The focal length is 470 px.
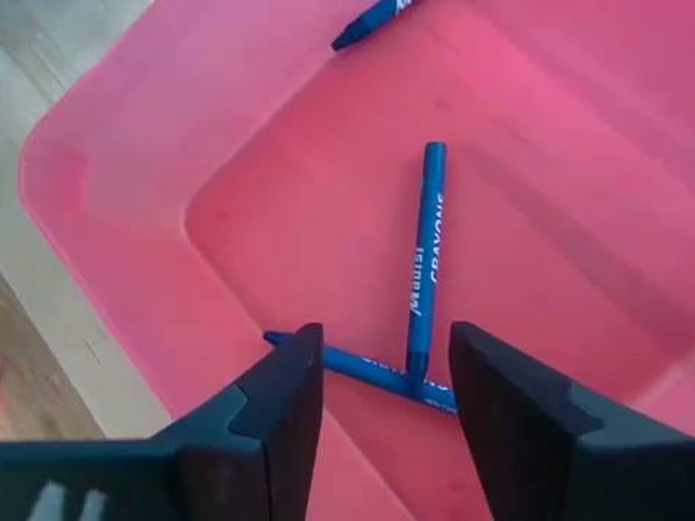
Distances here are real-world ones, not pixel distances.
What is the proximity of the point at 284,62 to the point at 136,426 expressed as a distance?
0.16m

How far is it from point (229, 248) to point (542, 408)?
0.514ft

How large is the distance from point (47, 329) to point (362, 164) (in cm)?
16.3

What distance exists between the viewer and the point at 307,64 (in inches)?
7.73

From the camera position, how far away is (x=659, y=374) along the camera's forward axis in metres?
0.16

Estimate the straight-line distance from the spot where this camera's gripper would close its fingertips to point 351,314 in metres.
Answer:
0.07

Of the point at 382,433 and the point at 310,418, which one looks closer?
the point at 310,418

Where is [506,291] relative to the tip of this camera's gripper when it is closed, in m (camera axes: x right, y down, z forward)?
(0.047, -0.007, 0.062)

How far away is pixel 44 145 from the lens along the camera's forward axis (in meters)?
0.14

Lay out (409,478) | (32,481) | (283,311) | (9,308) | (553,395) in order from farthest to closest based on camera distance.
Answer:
(9,308) → (283,311) → (409,478) → (553,395) → (32,481)

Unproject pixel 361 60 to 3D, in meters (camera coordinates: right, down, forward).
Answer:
(0.006, -0.085, 0.199)

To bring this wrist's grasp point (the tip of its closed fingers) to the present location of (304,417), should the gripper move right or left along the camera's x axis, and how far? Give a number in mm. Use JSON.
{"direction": "left", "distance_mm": 18}

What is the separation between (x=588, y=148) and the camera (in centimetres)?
17.2

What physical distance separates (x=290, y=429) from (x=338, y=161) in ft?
0.46

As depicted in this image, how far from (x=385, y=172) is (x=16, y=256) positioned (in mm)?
182

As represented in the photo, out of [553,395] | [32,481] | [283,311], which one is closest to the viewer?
[32,481]

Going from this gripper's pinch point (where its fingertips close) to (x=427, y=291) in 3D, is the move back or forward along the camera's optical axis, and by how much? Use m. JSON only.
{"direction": "forward", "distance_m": 0.058}

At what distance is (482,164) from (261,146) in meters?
0.09

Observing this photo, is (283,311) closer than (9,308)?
Yes

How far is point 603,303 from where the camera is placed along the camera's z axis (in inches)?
6.43

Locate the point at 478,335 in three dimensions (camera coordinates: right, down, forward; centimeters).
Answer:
(2.7, 1.6, 9.8)

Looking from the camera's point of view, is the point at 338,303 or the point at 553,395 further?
the point at 338,303

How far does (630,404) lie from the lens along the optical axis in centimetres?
15.6

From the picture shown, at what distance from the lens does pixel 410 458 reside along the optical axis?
0.17 meters

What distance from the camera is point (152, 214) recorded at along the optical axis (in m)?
0.19

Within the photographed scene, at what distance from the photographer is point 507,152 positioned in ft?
0.59

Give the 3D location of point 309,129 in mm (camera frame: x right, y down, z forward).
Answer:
(-16, -56, 200)
